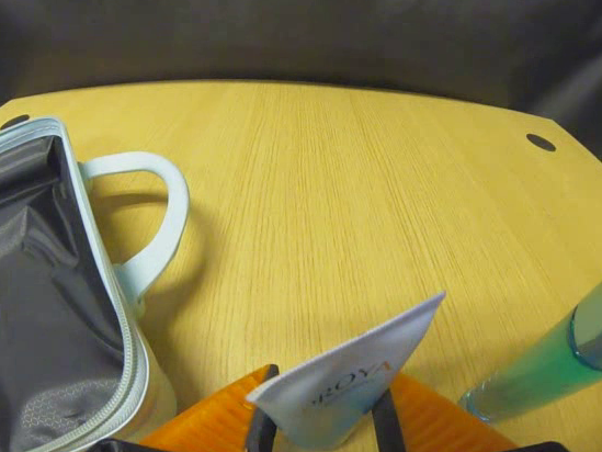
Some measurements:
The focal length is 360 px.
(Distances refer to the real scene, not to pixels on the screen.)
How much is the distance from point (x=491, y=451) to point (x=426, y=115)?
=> 47.2 centimetres
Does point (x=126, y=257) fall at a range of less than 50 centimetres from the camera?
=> yes
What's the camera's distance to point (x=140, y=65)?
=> 47.4 centimetres
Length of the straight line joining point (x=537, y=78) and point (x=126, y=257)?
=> 63.6 centimetres
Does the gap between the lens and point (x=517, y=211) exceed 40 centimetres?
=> no
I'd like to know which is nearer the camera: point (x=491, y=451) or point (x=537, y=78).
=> point (x=491, y=451)
